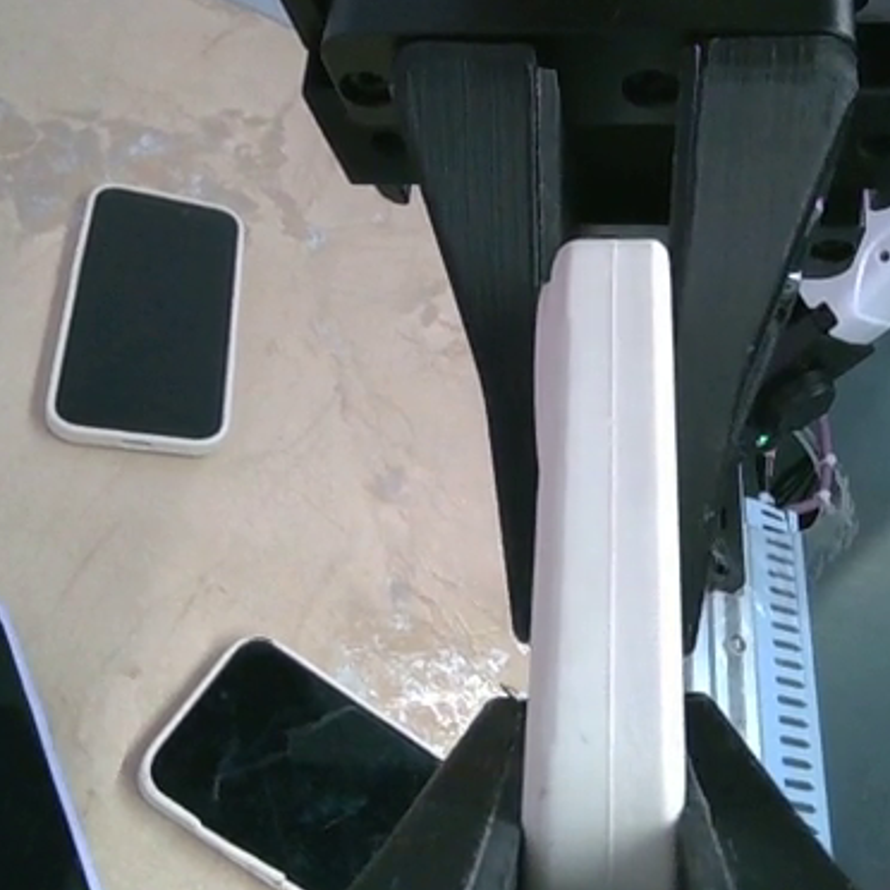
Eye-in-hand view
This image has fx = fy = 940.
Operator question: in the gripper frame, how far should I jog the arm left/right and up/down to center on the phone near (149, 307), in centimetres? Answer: Move the gripper 21.5 cm left and 7.3 cm down.
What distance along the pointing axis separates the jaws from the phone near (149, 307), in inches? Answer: 13.9 in ahead.
